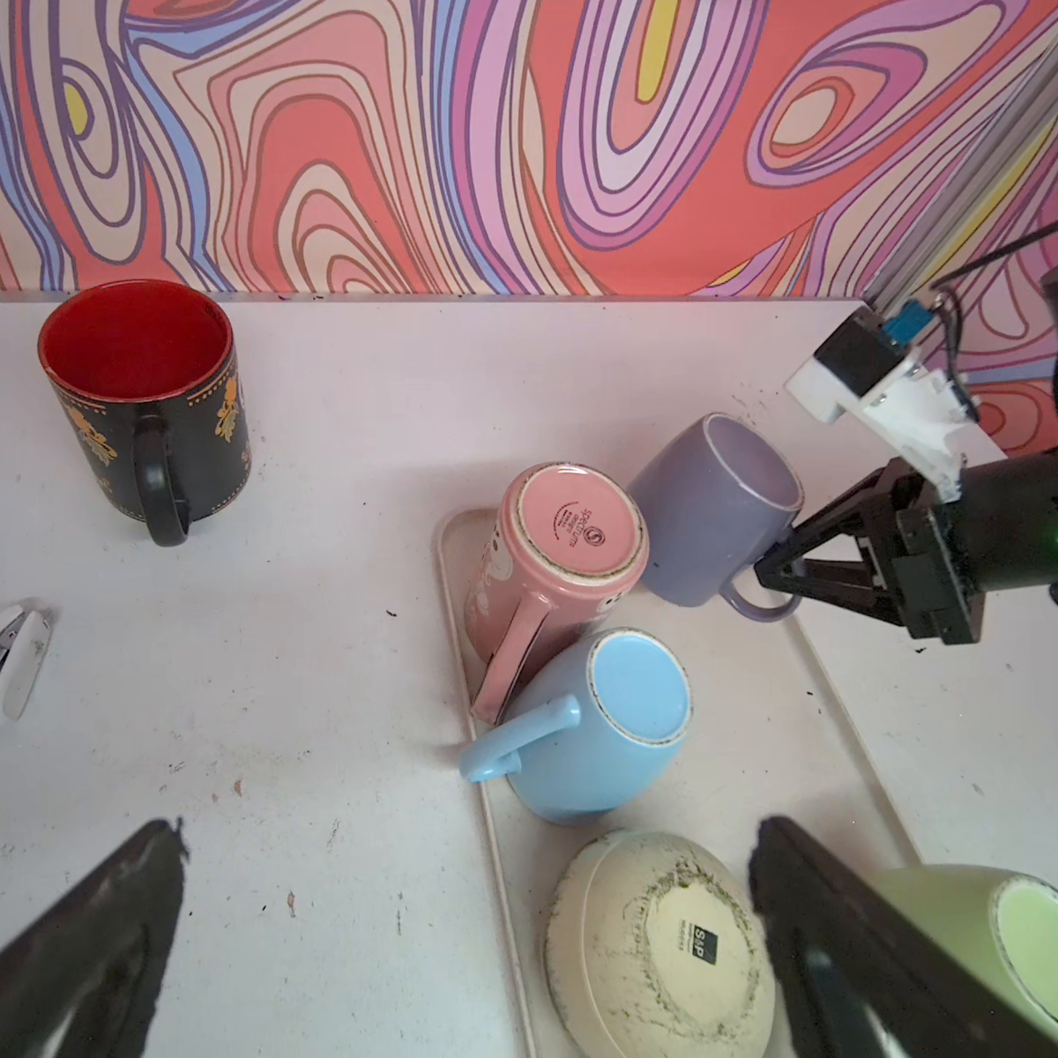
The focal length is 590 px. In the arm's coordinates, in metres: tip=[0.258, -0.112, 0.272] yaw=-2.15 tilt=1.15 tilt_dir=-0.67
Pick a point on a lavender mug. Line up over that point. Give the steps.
Lavender mug: pixel (718, 494)
Where the gripper would land: (357, 977)
Offset right in the image ≈ 0.176 m
Offset up in the image ≈ 0.204 m
Image right, in the arm's axes = (cos(yaw), sin(yaw)) = (cos(-2.15), sin(-2.15)) = (-0.547, -0.837)
Image up, in the arm's axes = (-sin(yaw), cos(yaw)) = (0.837, -0.547)
Move = offset right × image right + offset up × image up = 0.176 × (-0.547, -0.837) + 0.204 × (0.837, -0.547) = (0.074, -0.259) m
Target = tip + move = (0.258, -0.112) + (0.074, -0.259) = (0.332, -0.371) m
Length of the move = √(0.074² + (-0.259)²) = 0.269 m
Already lined up (within 0.02 m)? 0.269 ≥ 0.02, so no
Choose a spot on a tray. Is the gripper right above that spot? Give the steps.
Tray: pixel (771, 755)
Where the gripper would land: (357, 977)
Offset right in the image ≈ 0.263 m
Offset up in the image ≈ 0.112 m
Image right, in the arm's axes = (cos(yaw), sin(yaw)) = (cos(-2.15), sin(-2.15)) = (-0.547, -0.837)
Image up, in the arm's axes = (-sin(yaw), cos(yaw)) = (0.837, -0.547)
Move = offset right × image right + offset up × image up = 0.263 × (-0.547, -0.837) + 0.112 × (0.837, -0.547) = (-0.050, -0.281) m
Target = tip + move = (0.258, -0.112) + (-0.050, -0.281) = (0.208, -0.393) m
Length of the move = √((-0.050)² + (-0.281)²) = 0.285 m
Lined up (within 0.02 m)? 0.285 ≥ 0.02, so no
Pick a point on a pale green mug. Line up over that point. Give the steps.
Pale green mug: pixel (1023, 938)
Where the gripper would land: (357, 977)
Offset right in the image ≈ 0.282 m
Offset up in the image ≈ 0.006 m
Image right, in the arm's axes = (cos(yaw), sin(yaw)) = (cos(-2.15), sin(-2.15)) = (-0.547, -0.837)
Image up, in the arm's axes = (-sin(yaw), cos(yaw)) = (0.837, -0.547)
Move = offset right × image right + offset up × image up = 0.282 × (-0.547, -0.837) + 0.006 × (0.837, -0.547) = (-0.149, -0.239) m
Target = tip + move = (0.258, -0.112) + (-0.149, -0.239) = (0.109, -0.351) m
Length of the move = √((-0.149)² + (-0.239)²) = 0.282 m
Already lined up (within 0.02 m)? 0.282 ≥ 0.02, so no
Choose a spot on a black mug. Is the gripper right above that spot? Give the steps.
Black mug: pixel (136, 343)
Where the gripper would land: (357, 977)
Offset right in the image ≈ -0.187 m
Offset up in the image ≈ 0.320 m
Image right, in the arm's axes = (cos(yaw), sin(yaw)) = (cos(-2.15), sin(-2.15)) = (-0.547, -0.837)
Image up, in the arm's axes = (-sin(yaw), cos(yaw)) = (0.837, -0.547)
Move = offset right × image right + offset up × image up = -0.187 × (-0.547, -0.837) + 0.320 × (0.837, -0.547) = (0.370, -0.019) m
Target = tip + move = (0.258, -0.112) + (0.370, -0.019) = (0.628, -0.131) m
Length of the move = √(0.370² + (-0.019)²) = 0.370 m
Lined up (within 0.02 m)? 0.370 ≥ 0.02, so no
